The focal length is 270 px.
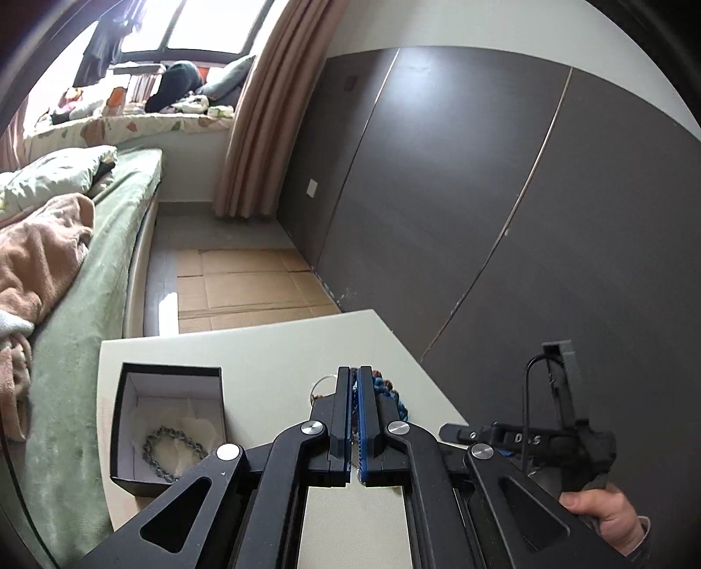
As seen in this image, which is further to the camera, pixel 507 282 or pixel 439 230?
pixel 439 230

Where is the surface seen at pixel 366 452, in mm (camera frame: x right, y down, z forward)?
(4, 44, 72)

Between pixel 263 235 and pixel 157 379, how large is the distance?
57.36 inches

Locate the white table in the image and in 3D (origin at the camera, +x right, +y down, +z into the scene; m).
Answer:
[263, 350], at (-0.116, 0.060, 0.334)

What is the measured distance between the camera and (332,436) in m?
0.076

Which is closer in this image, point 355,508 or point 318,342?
point 355,508

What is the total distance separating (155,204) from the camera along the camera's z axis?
0.972m

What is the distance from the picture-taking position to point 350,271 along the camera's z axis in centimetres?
111.9

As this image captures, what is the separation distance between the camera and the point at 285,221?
1.639m

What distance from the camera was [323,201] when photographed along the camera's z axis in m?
1.252

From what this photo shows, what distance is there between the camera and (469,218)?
0.667m

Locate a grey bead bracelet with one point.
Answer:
(173, 451)

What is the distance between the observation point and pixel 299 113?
4.181 feet

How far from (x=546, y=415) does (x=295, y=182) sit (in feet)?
5.390

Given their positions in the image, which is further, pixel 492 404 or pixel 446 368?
pixel 446 368

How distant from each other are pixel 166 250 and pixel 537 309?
1.520 metres

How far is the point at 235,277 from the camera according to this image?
1140mm

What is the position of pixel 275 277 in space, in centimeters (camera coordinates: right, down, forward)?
(-36.8, -12.8, 124.0)

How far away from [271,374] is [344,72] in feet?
4.897
